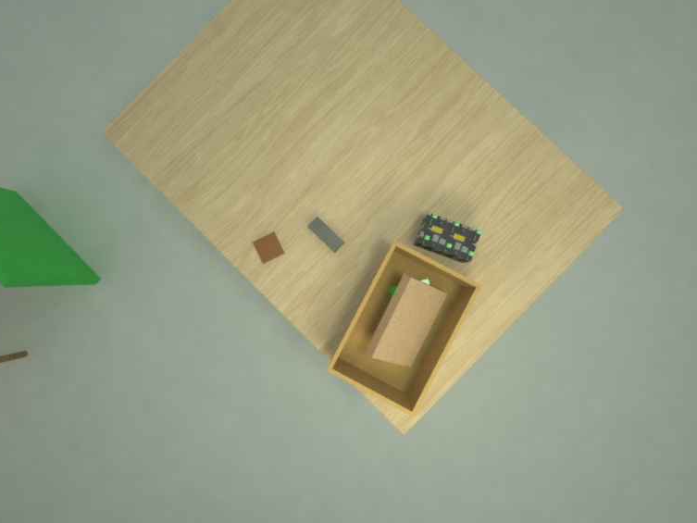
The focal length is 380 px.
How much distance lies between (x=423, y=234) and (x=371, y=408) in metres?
1.11

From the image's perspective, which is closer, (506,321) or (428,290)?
(428,290)

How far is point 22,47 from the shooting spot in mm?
1837

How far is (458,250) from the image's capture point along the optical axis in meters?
0.82

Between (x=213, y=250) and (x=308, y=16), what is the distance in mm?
1110

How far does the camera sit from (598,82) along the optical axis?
1.68 metres

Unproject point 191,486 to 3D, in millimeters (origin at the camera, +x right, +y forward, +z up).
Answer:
(-699, 1713, -1001)

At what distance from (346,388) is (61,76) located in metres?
1.96

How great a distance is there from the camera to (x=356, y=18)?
0.93 metres

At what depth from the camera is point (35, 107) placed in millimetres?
1822

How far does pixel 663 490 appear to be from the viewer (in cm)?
159.9

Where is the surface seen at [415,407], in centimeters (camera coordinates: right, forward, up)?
(13.5, 76.5, -29.5)

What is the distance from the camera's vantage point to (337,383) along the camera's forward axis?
1.69 meters

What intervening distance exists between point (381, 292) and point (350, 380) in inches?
8.65

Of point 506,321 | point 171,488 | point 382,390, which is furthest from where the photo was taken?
point 171,488

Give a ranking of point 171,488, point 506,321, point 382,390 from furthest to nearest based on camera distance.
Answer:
point 171,488
point 506,321
point 382,390

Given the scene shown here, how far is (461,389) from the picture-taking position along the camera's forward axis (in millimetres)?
1663

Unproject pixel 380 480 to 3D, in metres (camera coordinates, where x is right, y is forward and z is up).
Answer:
(0.143, 1.667, -0.962)

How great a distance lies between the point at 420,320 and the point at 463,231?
0.21m

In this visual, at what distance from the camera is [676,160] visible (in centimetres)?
164.9

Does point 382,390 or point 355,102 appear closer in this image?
point 382,390

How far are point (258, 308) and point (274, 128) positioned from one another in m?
0.99
